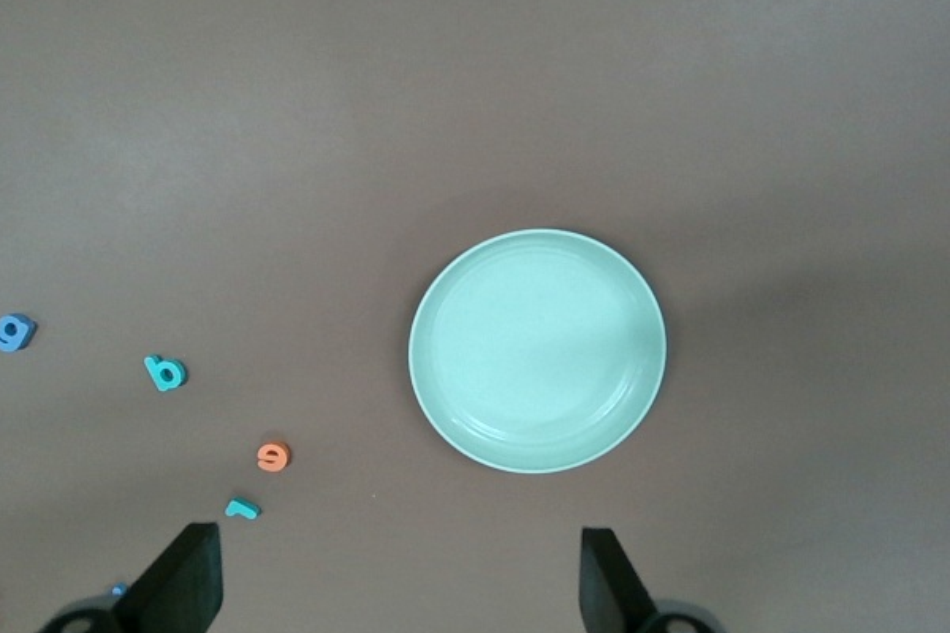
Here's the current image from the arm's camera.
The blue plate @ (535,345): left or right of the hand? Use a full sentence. To bring the tool in line with the blue plate, nudge it right.
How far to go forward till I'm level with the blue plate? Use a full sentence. For the fingertips to be even with the blue plate, the arm must advance 13.1 inches.
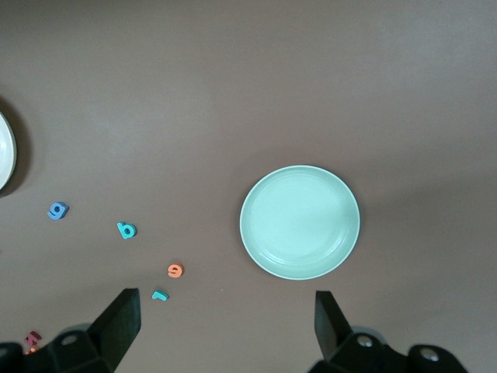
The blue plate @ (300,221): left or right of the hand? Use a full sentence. To bring the tool in line with the blue plate, nudge it right.
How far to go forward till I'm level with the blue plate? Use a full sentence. For the fingertips to be even with the blue plate, the arm must advance 13.9 inches.
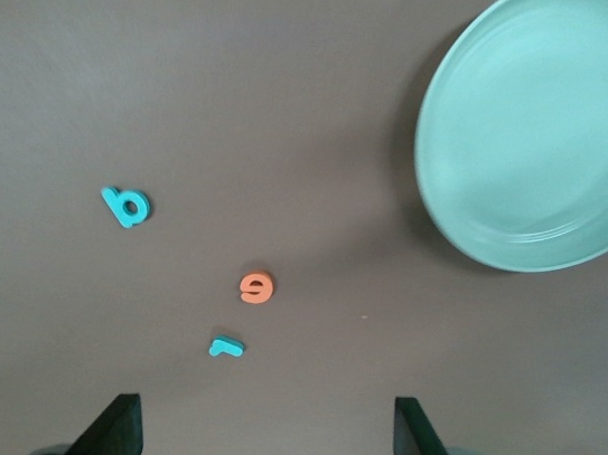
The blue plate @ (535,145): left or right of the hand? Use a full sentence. To bring the tool in line with the blue plate, nudge it right.
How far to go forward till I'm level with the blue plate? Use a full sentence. For the fingertips to be even with the blue plate, the arm must advance 6.5 inches.
